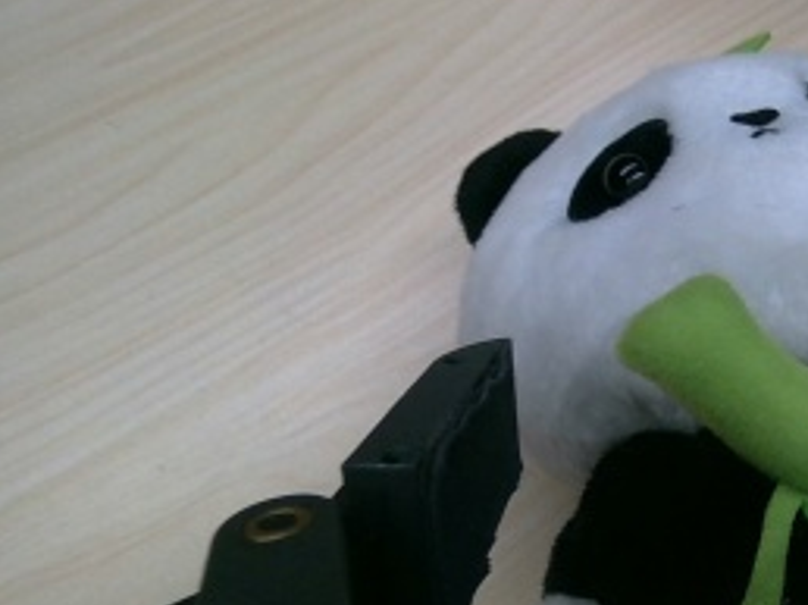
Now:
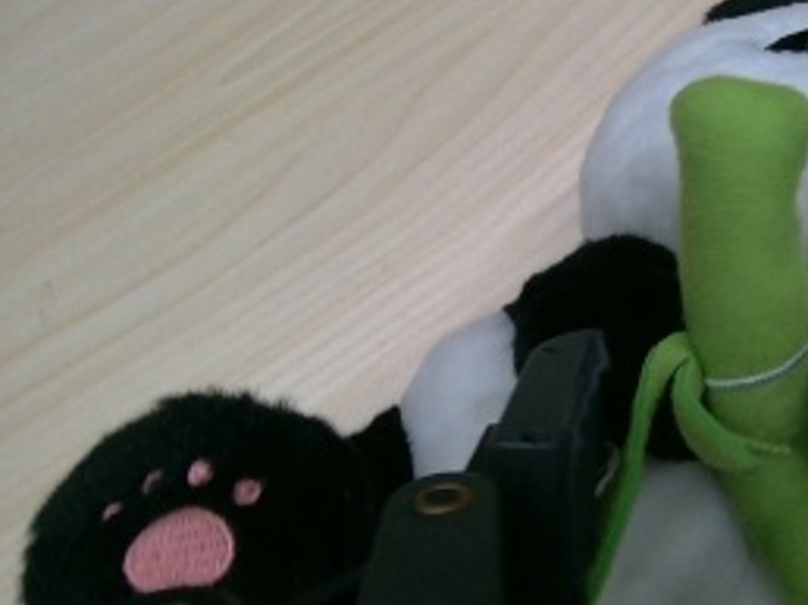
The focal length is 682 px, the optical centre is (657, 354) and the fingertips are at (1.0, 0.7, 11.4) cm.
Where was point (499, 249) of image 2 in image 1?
[393, 251]
